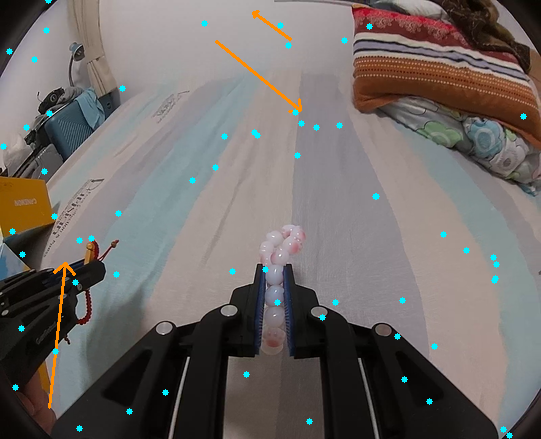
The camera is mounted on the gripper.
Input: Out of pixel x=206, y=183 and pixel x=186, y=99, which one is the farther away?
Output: Pixel x=186, y=99
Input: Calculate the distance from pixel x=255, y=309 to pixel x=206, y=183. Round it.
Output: About 29 centimetres
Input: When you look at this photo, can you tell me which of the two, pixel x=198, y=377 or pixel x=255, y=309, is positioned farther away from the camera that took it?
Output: Pixel x=255, y=309
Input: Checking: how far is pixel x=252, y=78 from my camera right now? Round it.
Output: About 75 centimetres
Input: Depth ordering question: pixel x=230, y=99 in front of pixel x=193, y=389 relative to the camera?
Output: No
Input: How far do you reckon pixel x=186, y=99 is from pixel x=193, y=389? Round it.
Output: About 90 centimetres
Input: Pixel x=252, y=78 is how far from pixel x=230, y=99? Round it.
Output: About 24 centimetres
